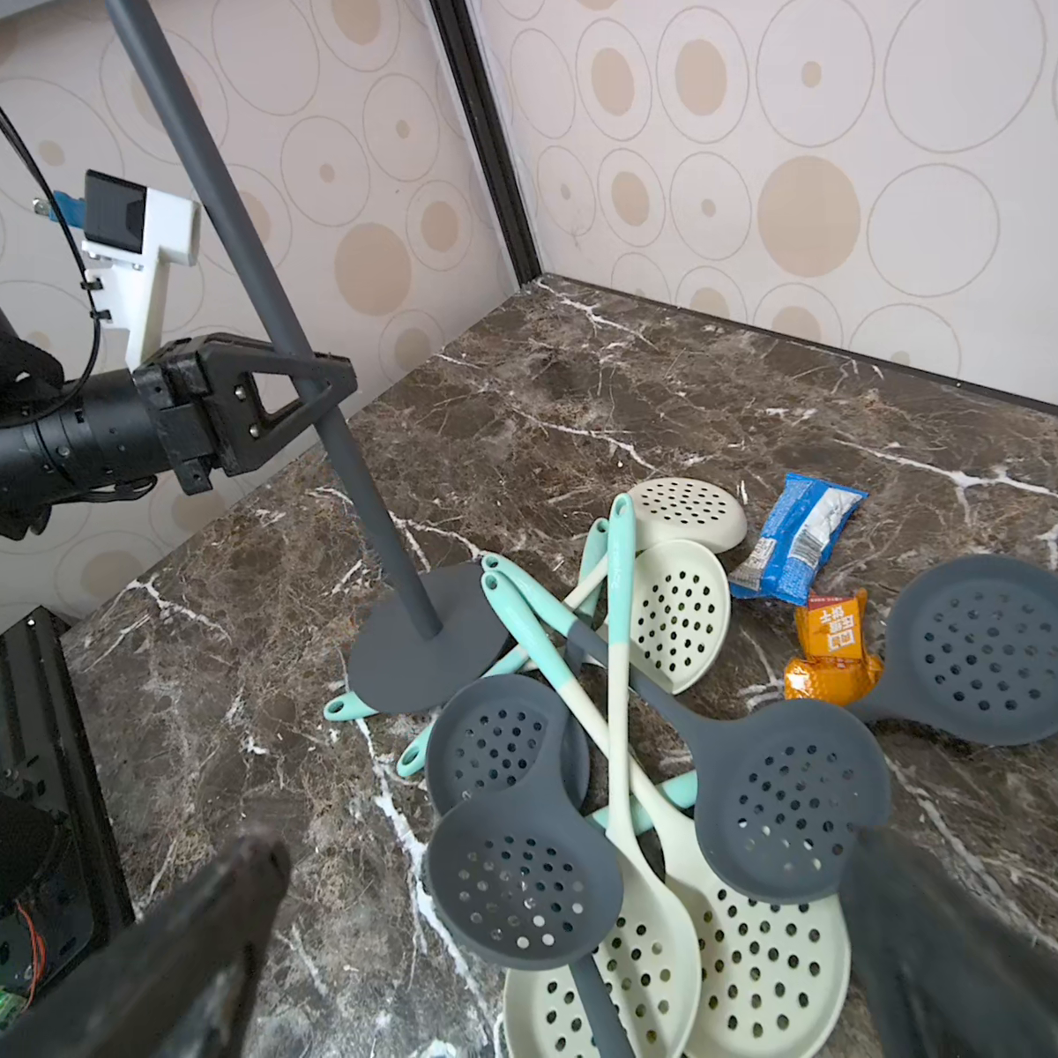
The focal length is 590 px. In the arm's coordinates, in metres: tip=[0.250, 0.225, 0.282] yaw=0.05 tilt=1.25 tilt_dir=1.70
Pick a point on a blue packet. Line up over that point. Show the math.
Blue packet: pixel (814, 509)
Spot straight below the gripper: (700, 1054)
Offset right in the image ≈ 0.130 m
Offset up in the image ≈ 0.287 m
Image right, in the arm's axes = (cos(yaw), sin(yaw)) = (cos(0.05), sin(0.05)) = (0.999, 0.050)
Image up, in the arm's axes = (-sin(yaw), cos(yaw)) = (-0.050, 0.999)
Move = offset right × image right + offset up × image up = 0.130 × (0.999, 0.050) + 0.287 × (-0.050, 0.999) = (0.116, 0.293) m
Target = tip + move = (0.250, 0.225) + (0.116, 0.293) = (0.366, 0.518) m
Length of the move = √(0.116² + 0.293²) = 0.315 m
Already lined up (within 0.02 m)? 0.315 ≥ 0.02, so no
